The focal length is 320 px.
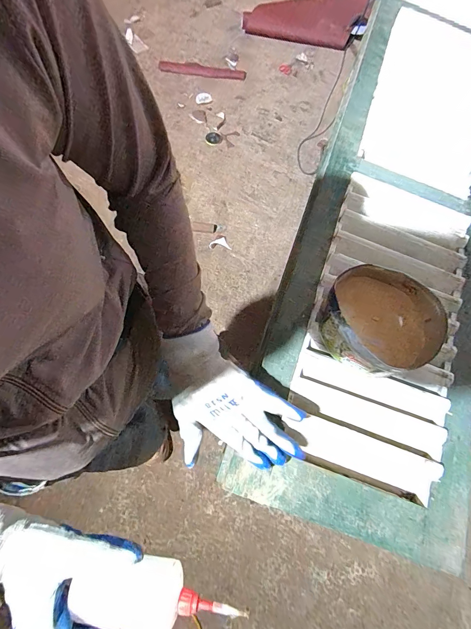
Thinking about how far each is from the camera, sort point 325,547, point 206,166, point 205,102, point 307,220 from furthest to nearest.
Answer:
point 205,102 > point 206,166 > point 325,547 > point 307,220

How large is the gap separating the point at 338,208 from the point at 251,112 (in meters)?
1.530

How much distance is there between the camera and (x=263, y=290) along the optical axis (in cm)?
142.2

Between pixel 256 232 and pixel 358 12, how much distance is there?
5.147ft

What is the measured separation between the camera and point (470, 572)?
44.02 inches

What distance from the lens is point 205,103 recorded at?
5.798 ft

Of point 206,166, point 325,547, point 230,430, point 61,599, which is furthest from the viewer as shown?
point 206,166

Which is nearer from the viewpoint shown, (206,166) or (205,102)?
(206,166)

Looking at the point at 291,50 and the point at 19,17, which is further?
the point at 291,50

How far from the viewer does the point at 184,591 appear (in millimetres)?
276

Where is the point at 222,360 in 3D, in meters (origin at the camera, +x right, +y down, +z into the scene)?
(-0.017, 0.057, 0.398)

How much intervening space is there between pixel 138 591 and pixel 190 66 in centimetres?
230.4

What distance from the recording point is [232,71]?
1820 mm

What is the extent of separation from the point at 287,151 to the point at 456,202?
131.0cm

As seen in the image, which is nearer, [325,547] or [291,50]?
[325,547]

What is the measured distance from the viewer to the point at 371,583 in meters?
1.056

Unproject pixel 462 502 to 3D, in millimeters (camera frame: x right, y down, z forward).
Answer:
(300, 249, 424)

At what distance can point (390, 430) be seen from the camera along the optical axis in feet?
1.450

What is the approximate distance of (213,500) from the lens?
3.674ft

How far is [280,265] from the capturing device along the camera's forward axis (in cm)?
146.9

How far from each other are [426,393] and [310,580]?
3.150 ft

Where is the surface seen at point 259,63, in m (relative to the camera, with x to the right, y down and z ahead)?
(0.142, -1.462, 1.873)

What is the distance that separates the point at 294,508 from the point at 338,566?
0.942 m
